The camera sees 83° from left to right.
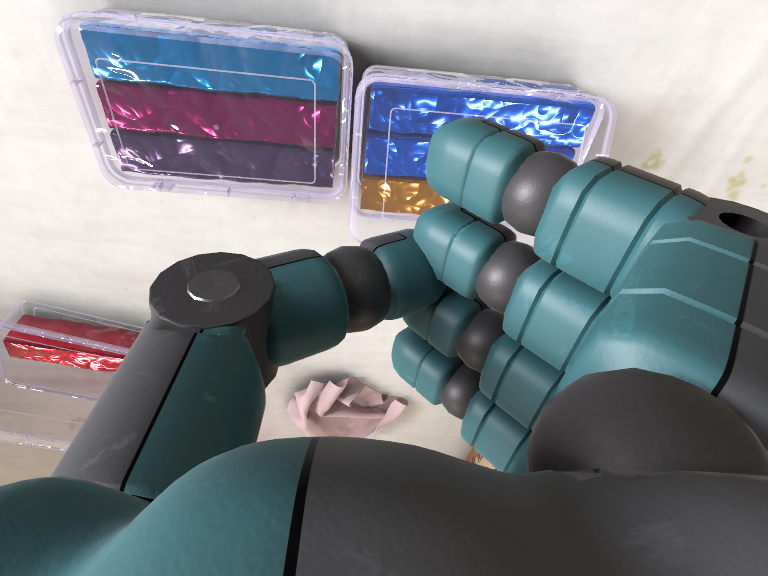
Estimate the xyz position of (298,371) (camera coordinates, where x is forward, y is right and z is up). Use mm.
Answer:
(550, -108, -106)

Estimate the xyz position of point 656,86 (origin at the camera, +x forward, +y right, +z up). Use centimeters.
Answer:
(32.7, 20.5, 15.1)

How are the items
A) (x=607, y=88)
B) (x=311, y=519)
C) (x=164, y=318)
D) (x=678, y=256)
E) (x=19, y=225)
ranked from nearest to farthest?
1. (x=311, y=519)
2. (x=678, y=256)
3. (x=164, y=318)
4. (x=607, y=88)
5. (x=19, y=225)

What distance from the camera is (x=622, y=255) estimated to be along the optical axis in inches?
3.78

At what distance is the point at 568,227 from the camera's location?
10.3 centimetres

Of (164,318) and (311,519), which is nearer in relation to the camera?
(311,519)

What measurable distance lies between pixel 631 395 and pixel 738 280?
0.035 m

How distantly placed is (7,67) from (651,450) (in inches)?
16.81

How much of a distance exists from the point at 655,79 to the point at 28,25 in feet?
1.442

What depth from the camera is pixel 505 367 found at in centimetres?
13.6

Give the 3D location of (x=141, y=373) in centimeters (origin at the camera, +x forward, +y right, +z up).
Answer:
(9.0, -5.0, -1.8)

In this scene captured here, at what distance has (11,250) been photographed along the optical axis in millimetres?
411

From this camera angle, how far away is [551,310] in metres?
0.115

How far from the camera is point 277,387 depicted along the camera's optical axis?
57.2 cm

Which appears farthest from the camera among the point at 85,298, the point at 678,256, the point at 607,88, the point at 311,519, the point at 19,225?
the point at 85,298

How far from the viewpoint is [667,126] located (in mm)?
348

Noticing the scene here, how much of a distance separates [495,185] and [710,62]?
0.321m

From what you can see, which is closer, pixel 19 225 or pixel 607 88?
pixel 607 88

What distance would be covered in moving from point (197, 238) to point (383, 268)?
0.324 m

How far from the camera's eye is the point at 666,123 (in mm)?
347

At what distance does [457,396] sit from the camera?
6.38 inches

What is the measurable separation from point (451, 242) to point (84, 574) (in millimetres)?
116
